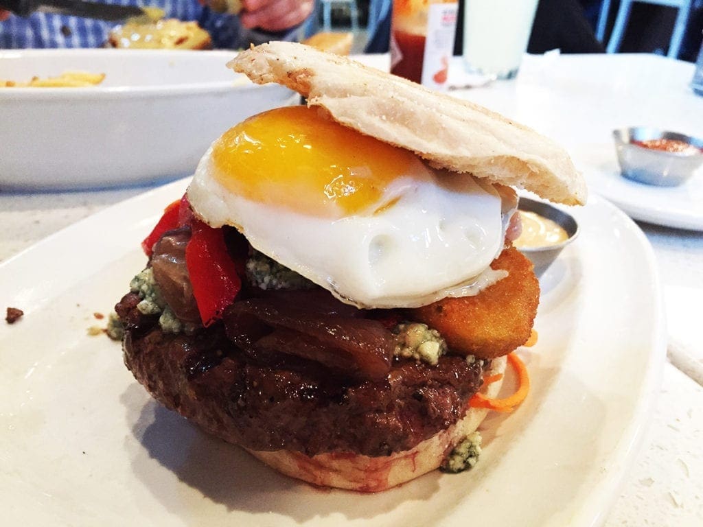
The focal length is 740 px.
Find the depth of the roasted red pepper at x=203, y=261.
Roughly 230 mm.
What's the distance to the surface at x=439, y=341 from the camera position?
The surface at x=439, y=341 sits about 228 mm away.
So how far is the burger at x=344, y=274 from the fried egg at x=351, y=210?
It's about 18 mm.
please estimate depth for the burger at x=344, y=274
The camera is 209 mm from the burger at x=344, y=274.
